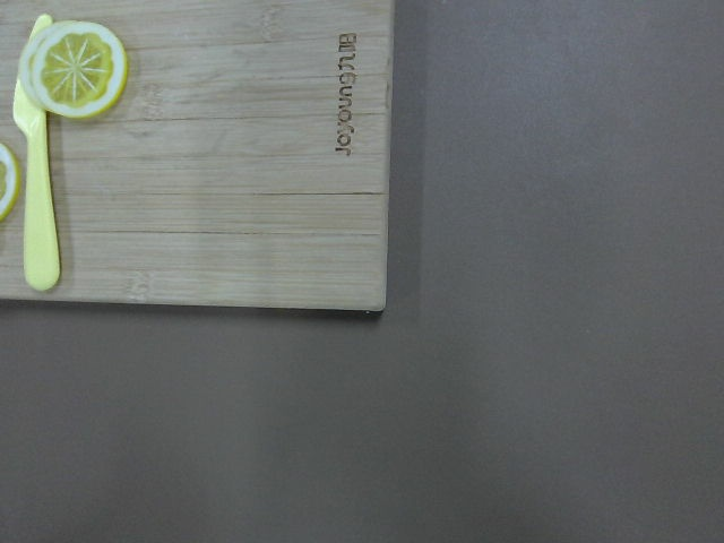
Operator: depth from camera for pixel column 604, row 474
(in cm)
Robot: I'd estimate 27.2 cm.
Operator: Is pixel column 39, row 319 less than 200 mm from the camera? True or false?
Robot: False.
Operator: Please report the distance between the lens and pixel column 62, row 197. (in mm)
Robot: Roughly 318 mm.
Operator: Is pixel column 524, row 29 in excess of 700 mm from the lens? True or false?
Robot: False.
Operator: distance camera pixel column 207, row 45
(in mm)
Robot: Roughly 309 mm from the viewpoint.
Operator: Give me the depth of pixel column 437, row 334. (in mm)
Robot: About 292 mm from the camera.
